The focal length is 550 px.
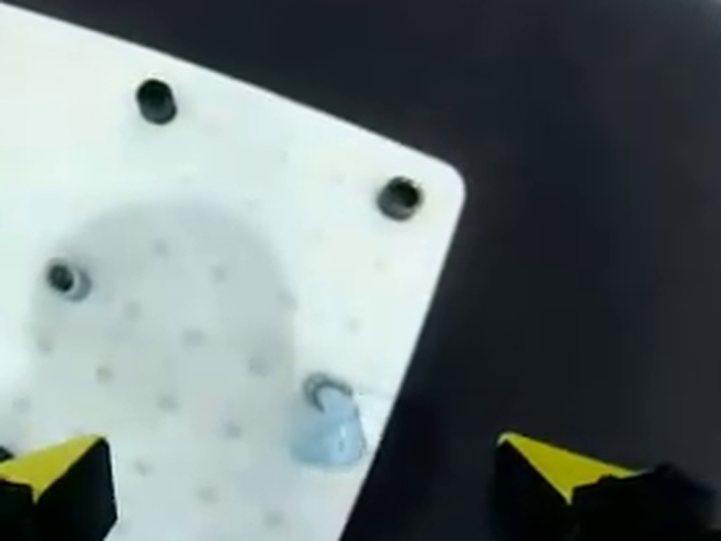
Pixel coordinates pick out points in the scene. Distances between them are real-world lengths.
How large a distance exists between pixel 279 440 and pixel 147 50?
0.13 m

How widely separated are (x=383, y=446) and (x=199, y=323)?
0.07m

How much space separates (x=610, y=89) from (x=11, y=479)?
233mm

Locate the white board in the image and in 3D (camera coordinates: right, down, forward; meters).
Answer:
(191, 144), at (-0.051, -0.038, 0.159)

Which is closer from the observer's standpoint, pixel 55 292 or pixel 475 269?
pixel 55 292

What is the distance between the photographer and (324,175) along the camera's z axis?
0.541ft

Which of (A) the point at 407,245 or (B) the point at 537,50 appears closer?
(A) the point at 407,245

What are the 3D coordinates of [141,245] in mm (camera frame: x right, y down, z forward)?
(-63, -7, 151)

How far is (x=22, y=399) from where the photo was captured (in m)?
0.14

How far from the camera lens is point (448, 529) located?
0.16 metres

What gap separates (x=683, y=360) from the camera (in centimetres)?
18.7

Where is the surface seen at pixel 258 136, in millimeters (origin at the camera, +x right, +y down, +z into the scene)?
(-31, -41, 163)

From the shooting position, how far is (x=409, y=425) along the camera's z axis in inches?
6.41

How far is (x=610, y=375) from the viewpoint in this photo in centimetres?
17.9

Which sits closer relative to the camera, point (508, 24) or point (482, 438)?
point (482, 438)

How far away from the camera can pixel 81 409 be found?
140 millimetres

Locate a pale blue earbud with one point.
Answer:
[326,422]

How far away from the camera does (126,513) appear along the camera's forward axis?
5.41 inches

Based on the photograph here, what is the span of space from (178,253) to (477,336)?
9.5 cm
